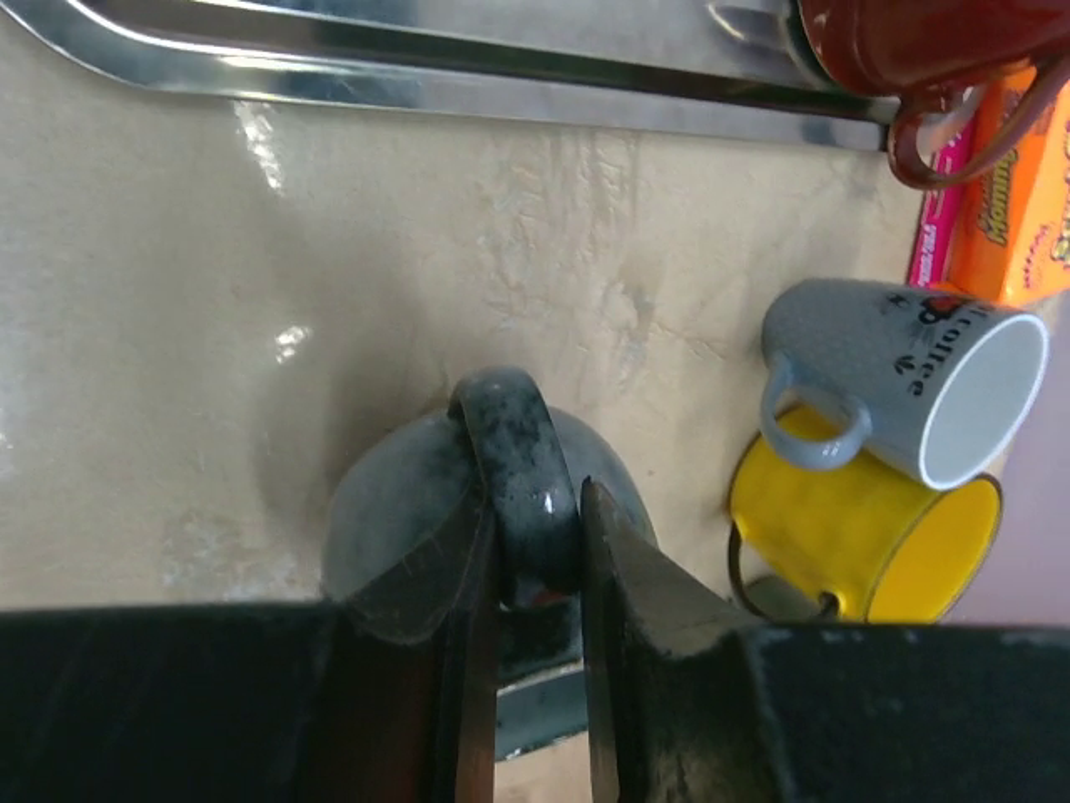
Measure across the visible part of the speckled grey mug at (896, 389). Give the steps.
True span ~ 6.4 cm
Edge pixels: (885, 460), (913, 288)
Span in the image = sqrt((913 - 885)**2 + (460 - 288)**2) = 174 px
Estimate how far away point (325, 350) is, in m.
0.195
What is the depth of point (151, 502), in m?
0.188
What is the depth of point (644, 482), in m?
0.292
